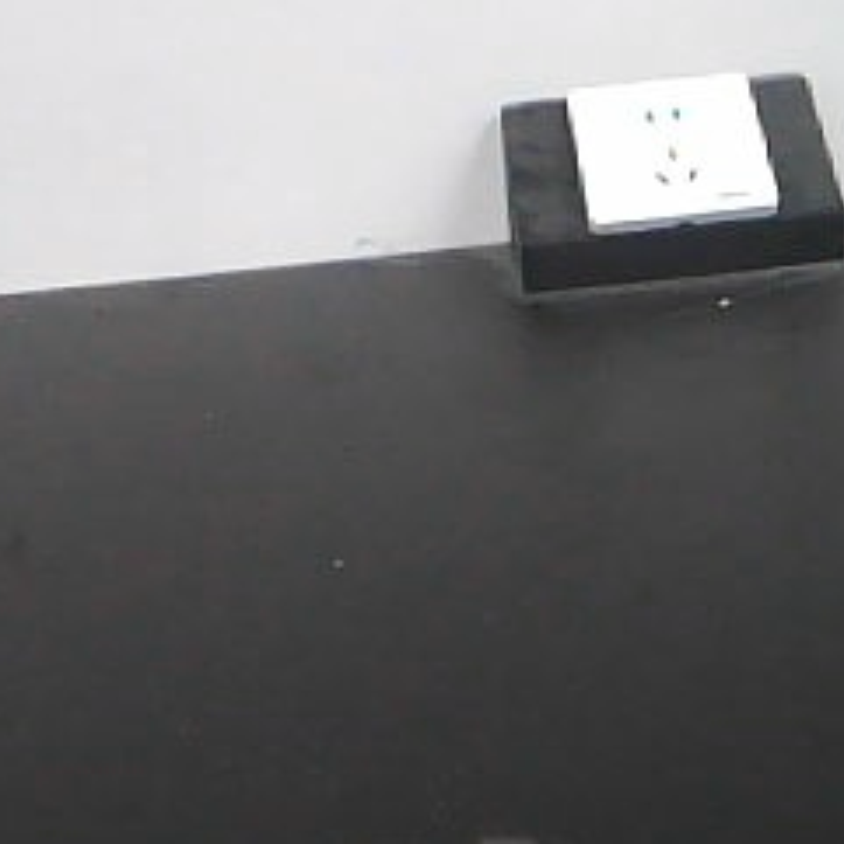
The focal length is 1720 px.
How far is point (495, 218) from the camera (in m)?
0.87
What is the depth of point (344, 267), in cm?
84.6
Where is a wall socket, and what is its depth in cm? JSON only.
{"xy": [674, 152], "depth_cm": 79.9}
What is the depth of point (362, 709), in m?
0.47
